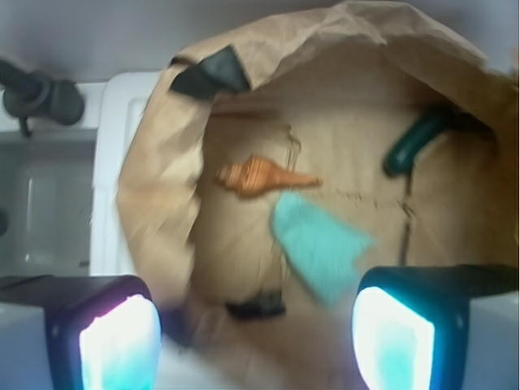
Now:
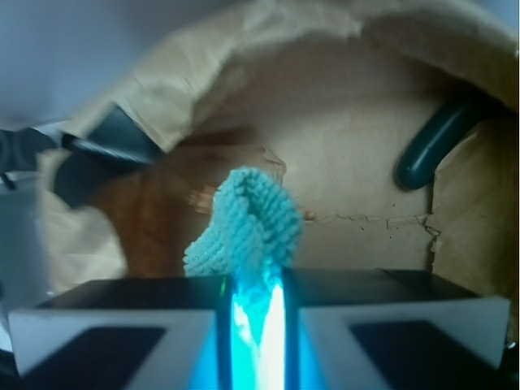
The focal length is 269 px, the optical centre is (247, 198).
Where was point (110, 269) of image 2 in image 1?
[191, 171]
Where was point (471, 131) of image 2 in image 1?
[442, 136]
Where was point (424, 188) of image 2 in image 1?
[404, 178]
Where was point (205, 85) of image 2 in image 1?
[291, 49]
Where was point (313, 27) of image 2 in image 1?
[362, 31]
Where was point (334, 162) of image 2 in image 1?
[339, 149]
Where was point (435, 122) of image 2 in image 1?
[416, 126]
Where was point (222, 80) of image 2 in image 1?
[301, 49]
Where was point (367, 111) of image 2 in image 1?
[367, 114]
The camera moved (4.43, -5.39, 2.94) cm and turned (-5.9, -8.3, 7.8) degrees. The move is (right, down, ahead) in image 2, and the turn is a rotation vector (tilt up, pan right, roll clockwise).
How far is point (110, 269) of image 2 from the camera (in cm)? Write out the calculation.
In image 1: (191, 171)
Lens distortion: small
Without the rotation = (191, 171) rotated by (5.9, 8.3, -7.8) degrees = (225, 149)
Disparity in y = 149 − 269 = -120 px
Pixels from centre = 149 − 198 = -49 px
Depth = (focal length × move down − pixels from centre × move ahead) ÷ disparity = (269 × (-5.39) − (-49) × 2.94) ÷ (-120) = (-1449.91 − (-144.06)) ÷ (-120) = -1305.85 ÷ (-120) = 10.9 cm
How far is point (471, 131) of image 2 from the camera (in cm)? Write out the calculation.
In image 1: (442, 136)
Lens distortion: too large to triangulate
Depth ≈ 14.6 cm
